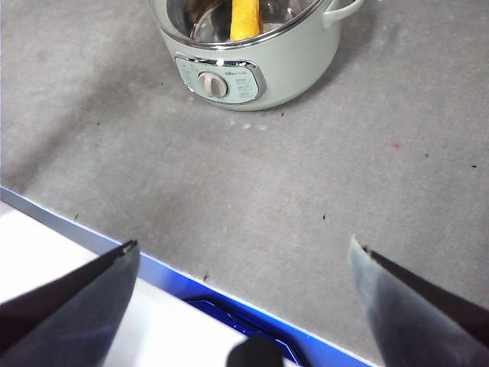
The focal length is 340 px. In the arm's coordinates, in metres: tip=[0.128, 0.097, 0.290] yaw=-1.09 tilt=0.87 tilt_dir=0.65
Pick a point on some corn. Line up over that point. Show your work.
Corn: at (245, 17)
Spot straight below the gripper: (296, 322)
Offset right in the image ≈ -0.044 m
Offset up in the image ≈ 0.377 m
Image right, in the arm's axes = (cos(yaw), sin(yaw)) = (cos(-1.09), sin(-1.09)) = (0.462, -0.887)
Image up, in the arm's axes = (-sin(yaw), cos(yaw)) = (0.887, 0.462)
Move = offset right × image right + offset up × image up = -0.044 × (0.462, -0.887) + 0.377 × (0.887, 0.462) = (0.314, 0.213) m
New position = tip + move = (0.128, 0.097) + (0.314, 0.213) = (0.442, 0.310) m
Distance to move = √(0.314² + 0.213²) = 0.379 m
Lined up already (within 0.02 m)? 0.379 ≥ 0.02, so no
